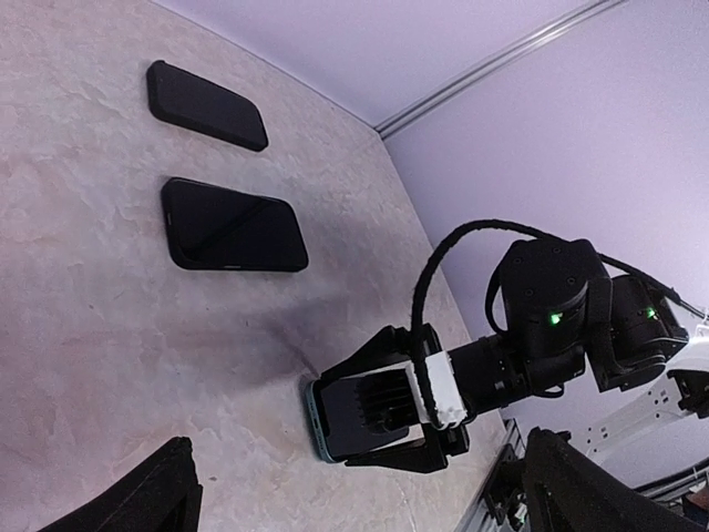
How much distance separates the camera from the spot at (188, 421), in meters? 0.215 m, roughly.
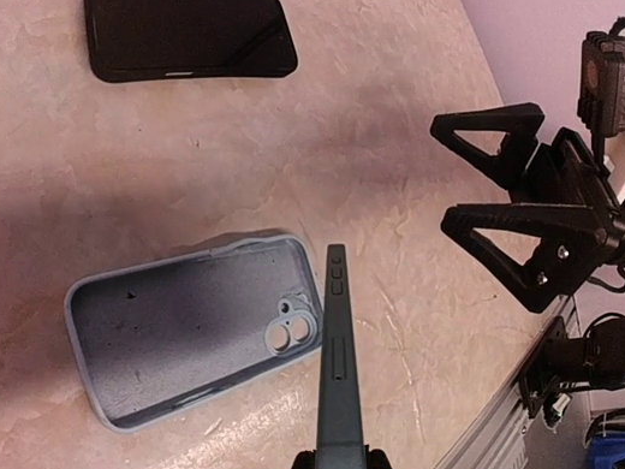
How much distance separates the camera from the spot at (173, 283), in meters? 0.215 m, roughly.
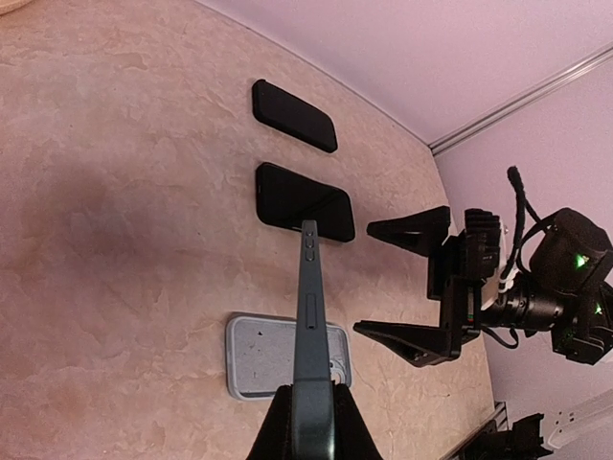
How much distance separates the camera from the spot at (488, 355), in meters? 0.740 m, roughly.
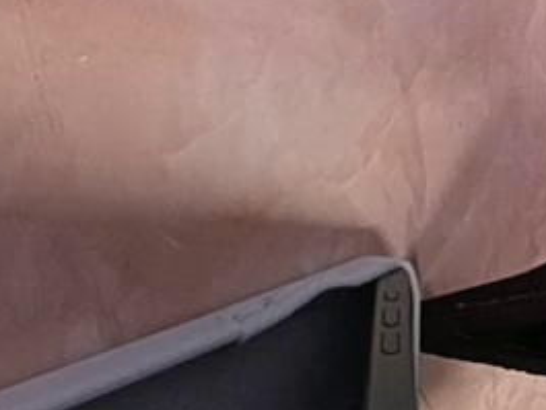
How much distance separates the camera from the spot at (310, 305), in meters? 0.161 m, roughly.
